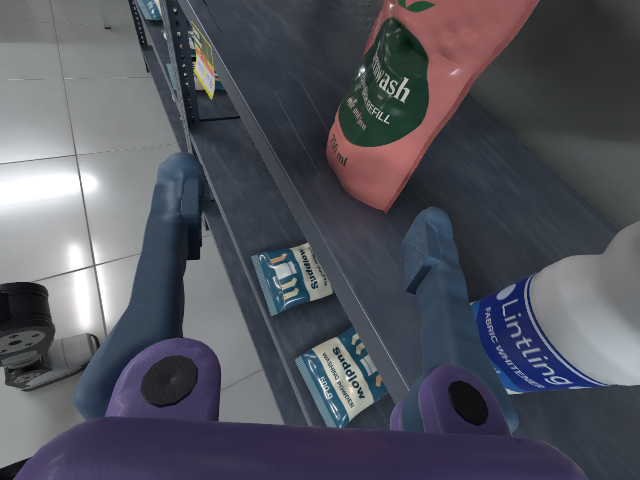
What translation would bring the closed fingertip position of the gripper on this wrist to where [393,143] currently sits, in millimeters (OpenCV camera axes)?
(60, -58, 75)

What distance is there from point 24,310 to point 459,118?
909mm

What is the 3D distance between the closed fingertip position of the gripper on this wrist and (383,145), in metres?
0.111

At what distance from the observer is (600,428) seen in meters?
0.208

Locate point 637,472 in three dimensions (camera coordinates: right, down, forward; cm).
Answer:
(22.9, 16.8, 19.7)

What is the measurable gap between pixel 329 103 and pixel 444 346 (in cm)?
34.3

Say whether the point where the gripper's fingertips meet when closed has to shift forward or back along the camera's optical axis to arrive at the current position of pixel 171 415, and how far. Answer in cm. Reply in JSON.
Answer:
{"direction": "back", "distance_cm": 8.8}

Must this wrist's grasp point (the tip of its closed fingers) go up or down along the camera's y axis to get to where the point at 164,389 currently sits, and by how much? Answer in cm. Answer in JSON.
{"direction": "down", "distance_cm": 4.4}

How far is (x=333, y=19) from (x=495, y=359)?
59.1 centimetres

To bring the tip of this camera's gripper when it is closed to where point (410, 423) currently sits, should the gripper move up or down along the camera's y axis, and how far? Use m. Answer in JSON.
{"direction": "down", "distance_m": 0.062}

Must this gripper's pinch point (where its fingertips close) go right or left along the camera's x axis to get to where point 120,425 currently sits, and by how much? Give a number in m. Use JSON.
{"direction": "left", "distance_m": 0.024}

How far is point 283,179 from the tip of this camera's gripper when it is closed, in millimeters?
152

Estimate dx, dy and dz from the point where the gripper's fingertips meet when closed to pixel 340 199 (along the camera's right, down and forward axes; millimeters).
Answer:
(23, -23, 133)

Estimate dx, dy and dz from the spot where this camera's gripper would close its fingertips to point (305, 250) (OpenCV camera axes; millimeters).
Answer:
(-31, 41, 502)

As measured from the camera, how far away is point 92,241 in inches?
42.02

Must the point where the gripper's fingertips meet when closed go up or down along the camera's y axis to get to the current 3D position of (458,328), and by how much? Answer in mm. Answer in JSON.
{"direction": "down", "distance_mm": 44}

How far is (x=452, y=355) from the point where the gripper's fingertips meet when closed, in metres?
0.086

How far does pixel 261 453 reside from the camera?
0.121ft

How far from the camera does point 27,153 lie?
3.928 ft

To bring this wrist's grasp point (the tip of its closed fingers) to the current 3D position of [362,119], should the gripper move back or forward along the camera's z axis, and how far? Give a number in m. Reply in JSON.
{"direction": "forward", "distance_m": 0.076}
